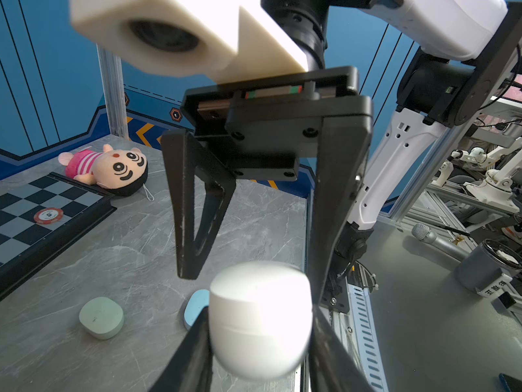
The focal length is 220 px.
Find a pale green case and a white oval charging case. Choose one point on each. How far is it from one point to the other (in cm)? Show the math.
Pale green case: at (100, 317), depth ~ 30.9 cm
White oval charging case: at (260, 319), depth ~ 7.1 cm
Offset in the image plane ~ 25.8 cm
Depth offset = 30.9 - 7.1 = 23.8 cm
Distance = sqrt(offset in the image plane**2 + depth offset**2) = sqrt(25.8**2 + 23.8**2) = 35.1 cm
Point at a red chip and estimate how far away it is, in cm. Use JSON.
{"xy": [48, 216], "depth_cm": 40.1}
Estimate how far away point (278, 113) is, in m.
0.105
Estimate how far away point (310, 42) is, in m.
0.138
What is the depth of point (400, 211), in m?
0.718
